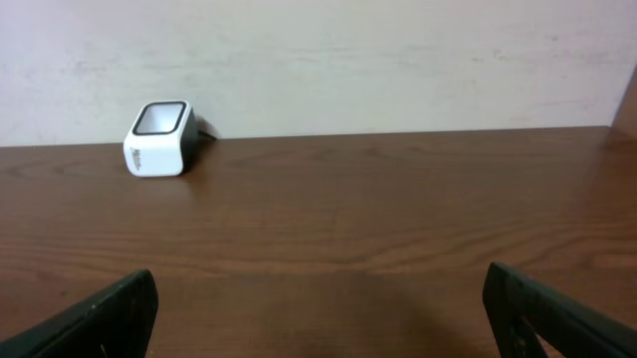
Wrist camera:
Give me the range from the camera to the point at x=229, y=263.
A) 690 millimeters B) 990 millimeters C) 335 millimeters D) 481 millimeters
C
Give me the range from the camera to the point at x=95, y=302.
A) 26 millimeters B) 43 millimeters C) 16 millimeters D) 72 millimeters
D
Give me the range from the camera to the point at x=356, y=80.
A) 2171 millimeters B) 1381 millimeters C) 878 millimeters D) 558 millimeters
D
Give me the range from the camera to the point at x=333, y=207.
A) 412 millimeters B) 696 millimeters
A
Give me the range from the camera to the point at x=87, y=263.
A) 245 millimeters B) 346 millimeters C) 488 millimeters D) 689 millimeters
B
Give me the range from the camera to the point at x=181, y=38.
A) 1326 millimeters B) 533 millimeters C) 841 millimeters D) 338 millimeters
B
Give the depth of the point at x=166, y=206 relative to the camera.
A) 240 millimeters B) 133 millimeters C) 779 millimeters D) 432 millimeters
D
